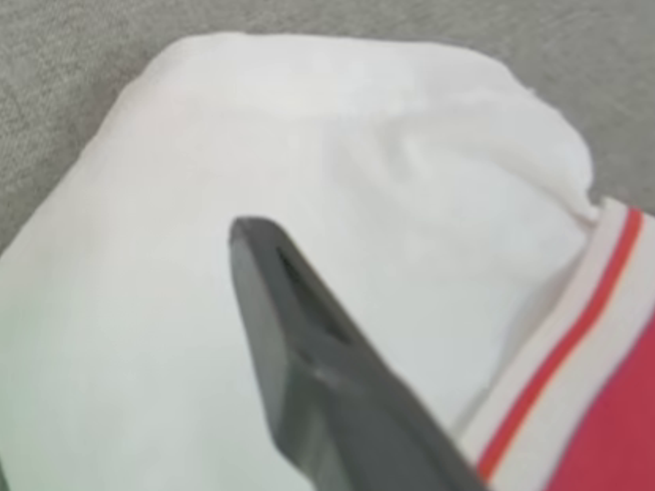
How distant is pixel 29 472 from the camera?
0.153 m

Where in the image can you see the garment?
(306, 166)

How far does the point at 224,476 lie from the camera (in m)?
0.167

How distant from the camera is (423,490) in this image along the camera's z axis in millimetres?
76

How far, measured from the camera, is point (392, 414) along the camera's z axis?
80 millimetres
